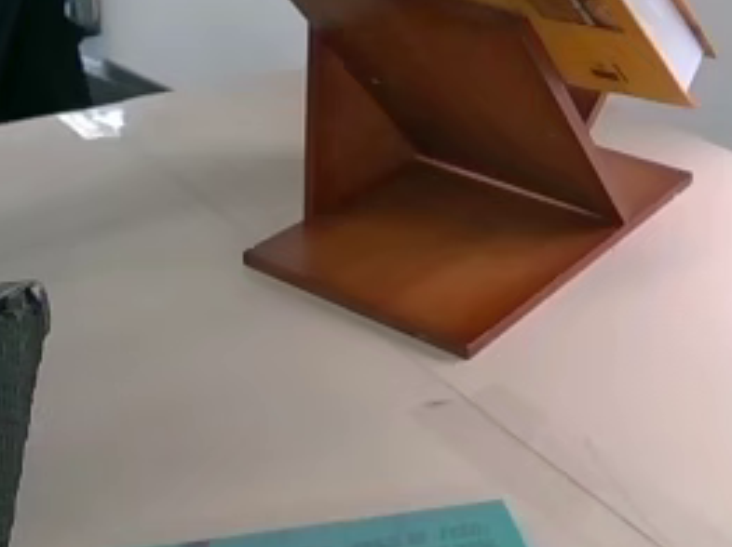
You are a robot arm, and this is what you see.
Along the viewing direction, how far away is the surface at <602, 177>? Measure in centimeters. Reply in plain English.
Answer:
In camera coordinates, the surface at <602, 177> has a depth of 62.7 centimeters.
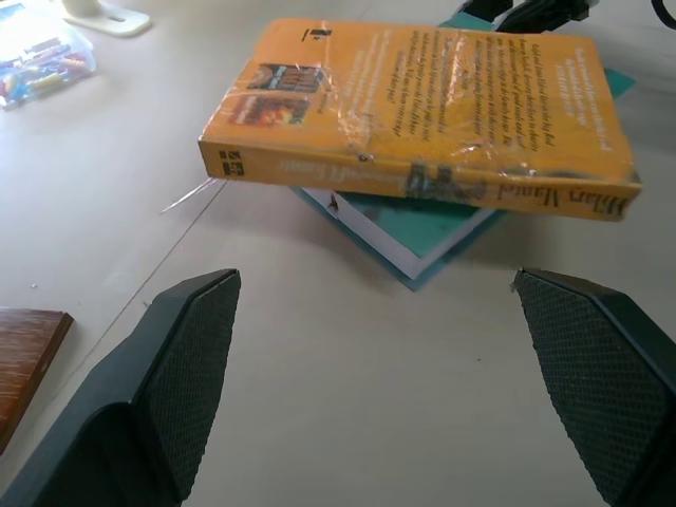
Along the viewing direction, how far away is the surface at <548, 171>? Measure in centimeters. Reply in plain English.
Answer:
In camera coordinates, the surface at <548, 171> has a depth of 19.6 centimeters.
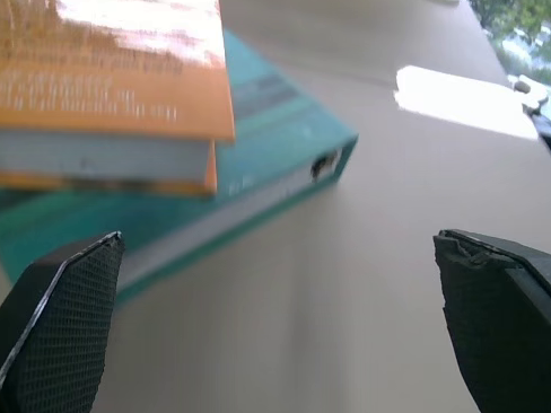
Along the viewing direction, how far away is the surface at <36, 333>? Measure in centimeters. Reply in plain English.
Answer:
In camera coordinates, the surface at <36, 333> has a depth of 6.0 centimeters.
